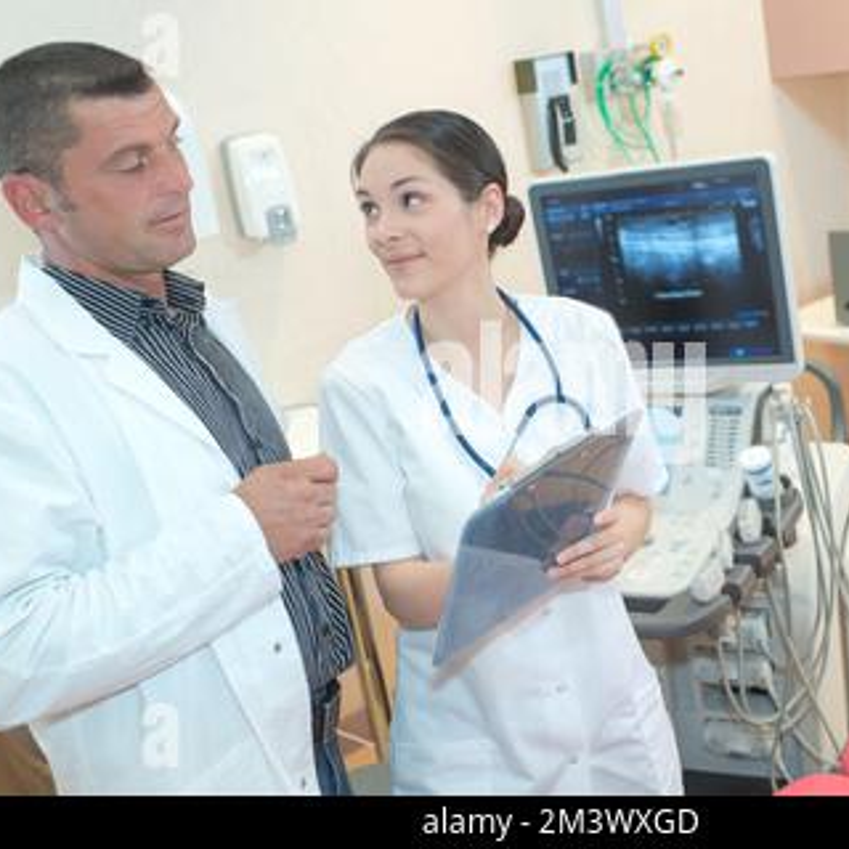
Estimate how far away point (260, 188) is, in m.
2.285
